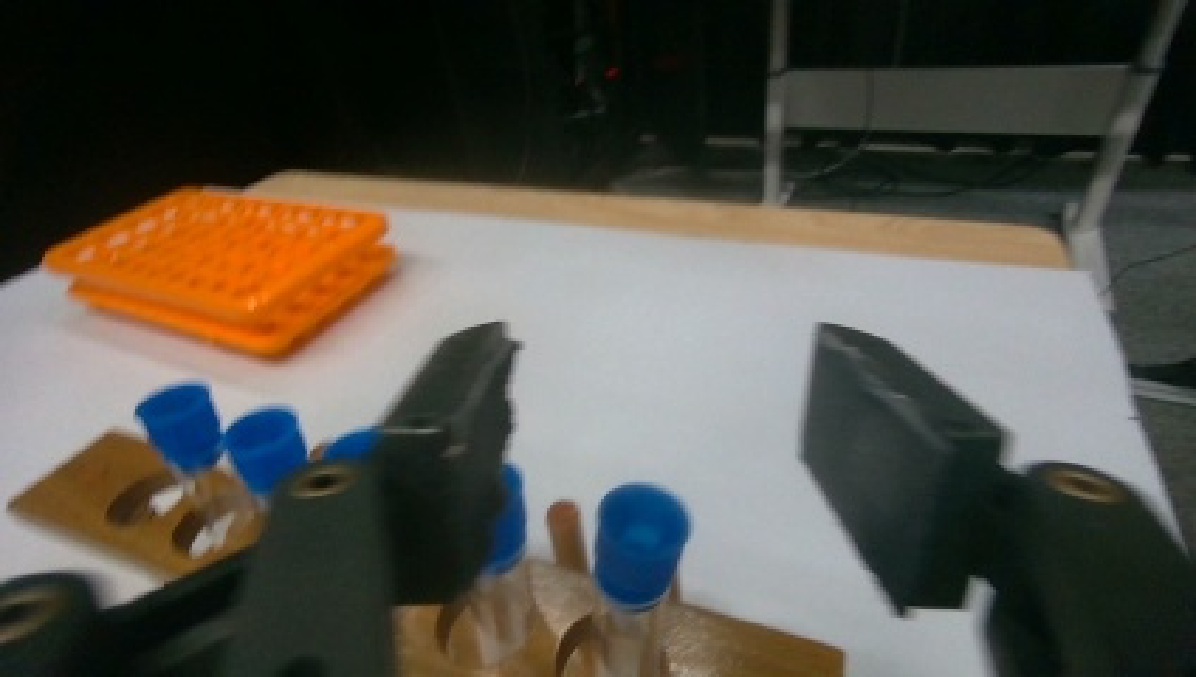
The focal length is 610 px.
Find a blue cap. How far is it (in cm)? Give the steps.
Pixel: (176, 413)
Opposite edges: (167, 388), (196, 470)
Apparent size = √((196 - 167)² + (470 - 388)²) = 87 px
Physical size ≈ 2.2 cm
Distance = focal length · physical size / apparent size = 610 · 2.2 / 87 = 15.4 cm
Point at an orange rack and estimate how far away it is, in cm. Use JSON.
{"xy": [238, 269], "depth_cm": 38.9}
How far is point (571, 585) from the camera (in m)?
0.142
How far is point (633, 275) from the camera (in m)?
0.412
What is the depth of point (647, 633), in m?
0.115
